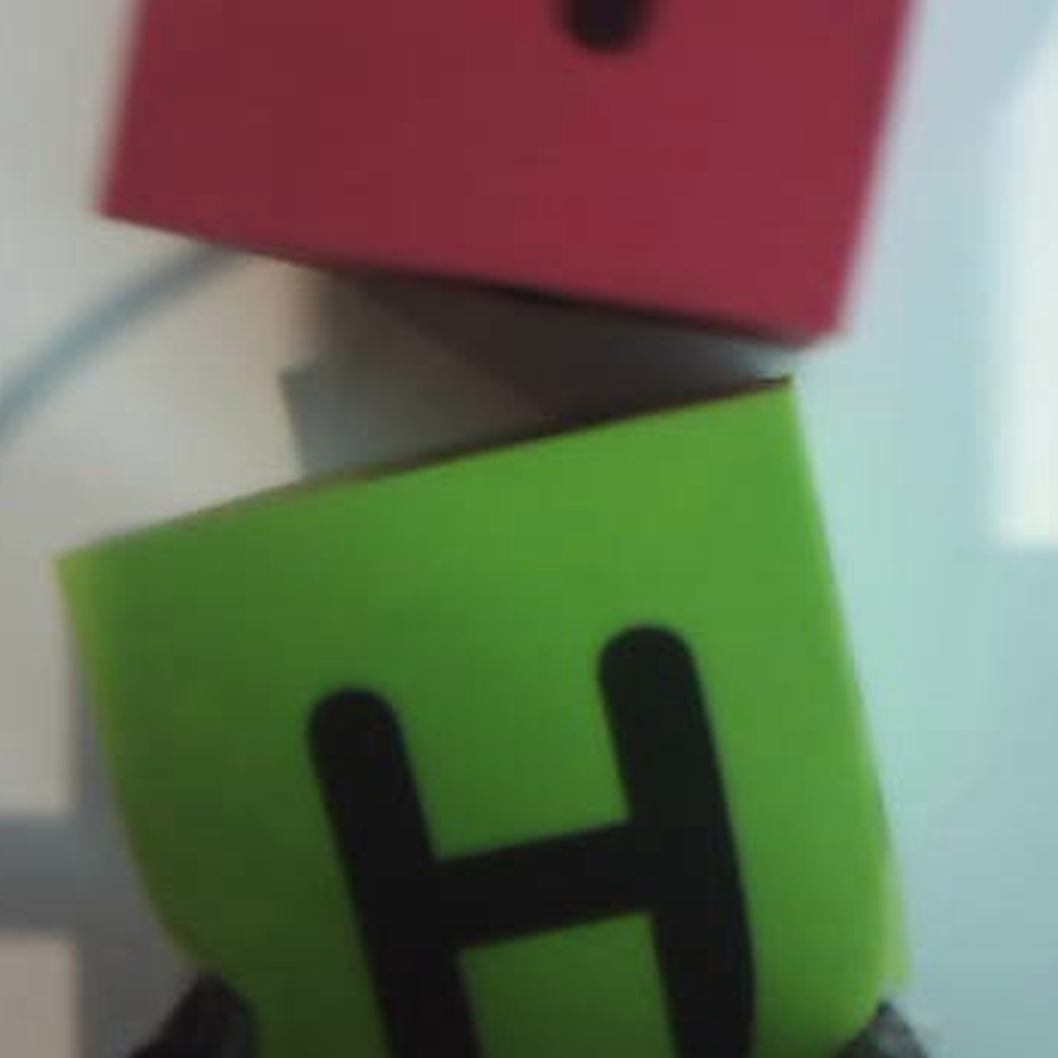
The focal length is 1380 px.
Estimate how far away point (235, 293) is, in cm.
14.1
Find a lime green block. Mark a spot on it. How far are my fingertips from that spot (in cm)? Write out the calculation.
Where the fingertips would meet: at (548, 971), depth ≈ 9.6 cm
Lime green block: at (487, 749), depth ≈ 9.2 cm
Forward = object depth − fingertip depth = 9.2 − 9.6 = -0.4 cm
Right of the fingertips ≈ -0.4 cm
Down from the fingertips ≈ -1.6 cm
Straight-line distance = √(forward² + right² + down²) = √((-0.4)² + (-0.4)² + (-1.6)²) = 1.7 cm
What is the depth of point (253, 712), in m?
0.092
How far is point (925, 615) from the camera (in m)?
0.140
